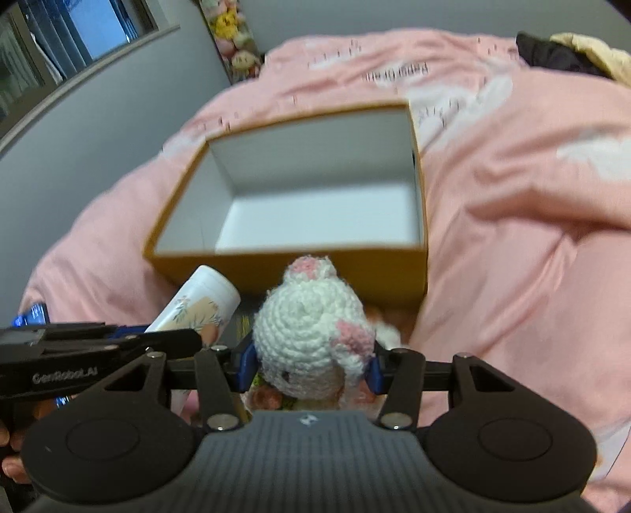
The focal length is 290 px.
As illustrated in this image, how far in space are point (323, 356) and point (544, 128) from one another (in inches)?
13.03

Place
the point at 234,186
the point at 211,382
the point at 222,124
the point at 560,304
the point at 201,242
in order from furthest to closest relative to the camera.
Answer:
the point at 222,124, the point at 234,186, the point at 201,242, the point at 560,304, the point at 211,382

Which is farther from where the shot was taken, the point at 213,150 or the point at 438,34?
the point at 438,34

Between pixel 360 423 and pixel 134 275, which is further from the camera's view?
pixel 134 275

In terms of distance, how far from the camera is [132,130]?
3.932 ft

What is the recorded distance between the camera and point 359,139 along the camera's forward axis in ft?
1.188

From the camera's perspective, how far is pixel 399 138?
1.134 feet

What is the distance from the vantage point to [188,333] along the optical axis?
0.512 ft

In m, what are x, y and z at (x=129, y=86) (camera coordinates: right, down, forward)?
(-0.928, -0.923, 1.099)

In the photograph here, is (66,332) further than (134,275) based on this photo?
No

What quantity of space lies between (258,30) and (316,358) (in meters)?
2.257

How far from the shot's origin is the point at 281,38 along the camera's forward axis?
1.593 meters

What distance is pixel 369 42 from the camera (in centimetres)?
69.4

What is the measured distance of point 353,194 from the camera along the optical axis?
40.3cm

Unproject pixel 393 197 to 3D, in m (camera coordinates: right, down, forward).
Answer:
(0.112, -0.091, 0.379)

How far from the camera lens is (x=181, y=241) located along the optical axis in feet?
1.183

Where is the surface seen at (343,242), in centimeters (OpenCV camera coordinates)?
(4.2, -2.9, 36.6)

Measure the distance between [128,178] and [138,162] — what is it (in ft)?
3.544

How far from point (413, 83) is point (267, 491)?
0.746m

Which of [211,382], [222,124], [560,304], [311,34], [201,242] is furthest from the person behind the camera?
[311,34]

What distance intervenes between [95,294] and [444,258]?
378mm

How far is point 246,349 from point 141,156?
1.583m

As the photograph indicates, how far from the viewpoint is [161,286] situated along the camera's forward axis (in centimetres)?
33.4
